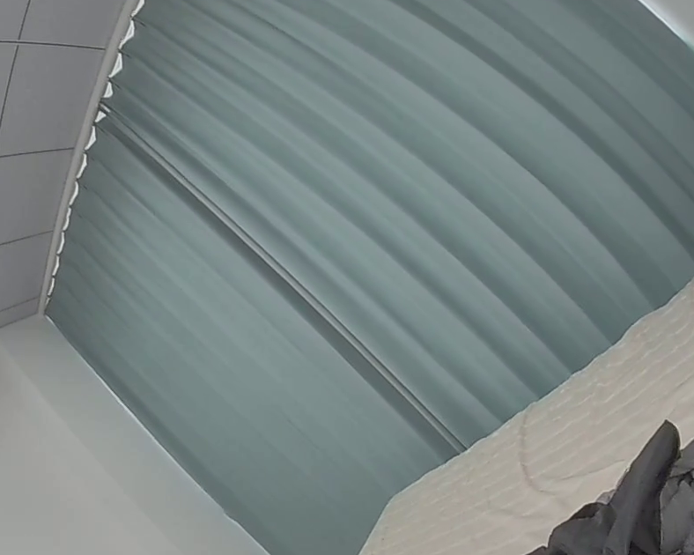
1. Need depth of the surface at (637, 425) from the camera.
Around 0.88 metres.
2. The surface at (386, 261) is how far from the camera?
The surface at (386, 261) sits about 1.90 metres away.
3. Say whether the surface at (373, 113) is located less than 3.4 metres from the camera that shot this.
yes
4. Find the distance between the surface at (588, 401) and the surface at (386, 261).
0.97 metres
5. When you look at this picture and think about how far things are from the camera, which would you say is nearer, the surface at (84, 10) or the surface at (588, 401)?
That would be the surface at (588, 401).
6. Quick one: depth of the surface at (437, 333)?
It's 1.87 metres away.
